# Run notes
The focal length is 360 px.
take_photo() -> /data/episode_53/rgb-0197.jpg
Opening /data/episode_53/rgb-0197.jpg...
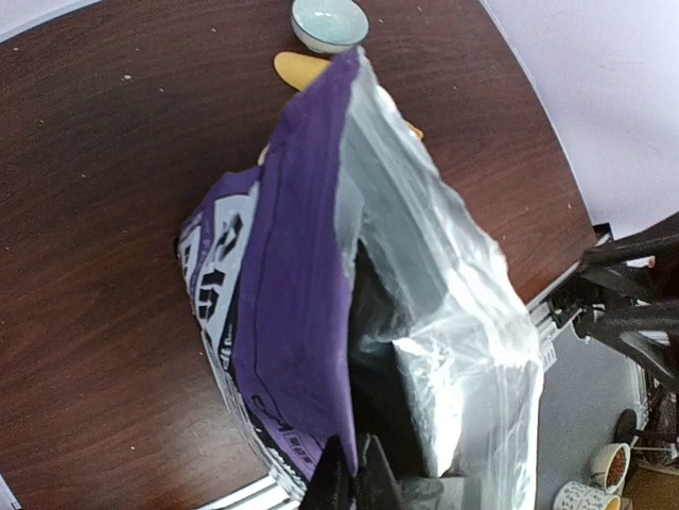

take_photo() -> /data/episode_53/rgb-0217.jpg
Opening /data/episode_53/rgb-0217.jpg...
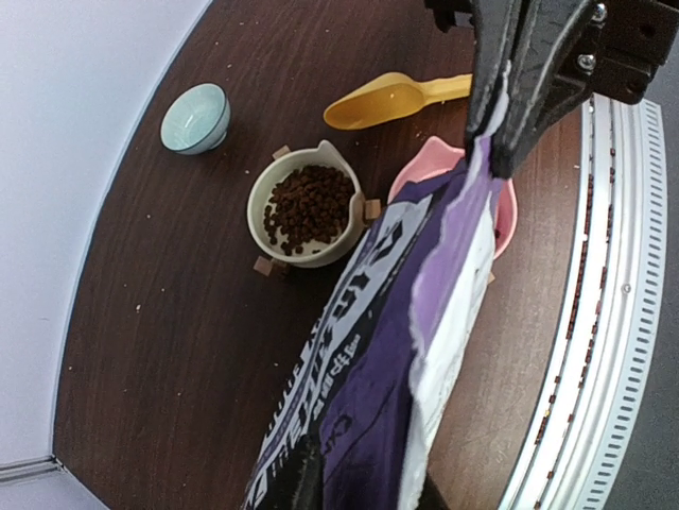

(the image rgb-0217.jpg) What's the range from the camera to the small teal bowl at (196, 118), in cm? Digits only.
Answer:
46.4
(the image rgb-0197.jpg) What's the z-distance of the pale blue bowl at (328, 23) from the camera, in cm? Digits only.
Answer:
43.8
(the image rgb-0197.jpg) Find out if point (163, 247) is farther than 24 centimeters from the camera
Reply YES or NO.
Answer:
YES.
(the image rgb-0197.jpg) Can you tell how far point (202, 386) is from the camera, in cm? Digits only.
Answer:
35.7
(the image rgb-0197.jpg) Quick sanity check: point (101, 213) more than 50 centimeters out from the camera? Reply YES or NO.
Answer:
NO.
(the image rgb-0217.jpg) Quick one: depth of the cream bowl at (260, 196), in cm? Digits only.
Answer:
38.6
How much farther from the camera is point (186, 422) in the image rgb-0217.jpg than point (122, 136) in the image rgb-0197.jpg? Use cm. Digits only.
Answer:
5.3
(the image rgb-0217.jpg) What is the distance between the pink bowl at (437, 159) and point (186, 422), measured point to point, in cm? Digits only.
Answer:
44.0
